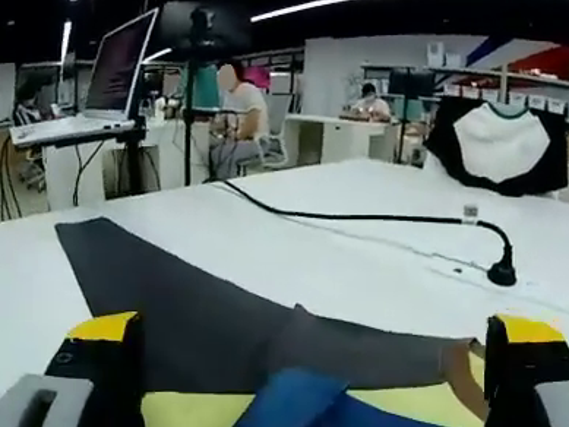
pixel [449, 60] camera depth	4157 millimeters.
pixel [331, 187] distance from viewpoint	633 millimeters.
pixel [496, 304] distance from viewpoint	239 millimeters.
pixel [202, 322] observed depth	228 millimeters.
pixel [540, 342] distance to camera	68 millimeters.
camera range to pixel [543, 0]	2324 millimeters.
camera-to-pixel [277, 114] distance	2391 millimeters.
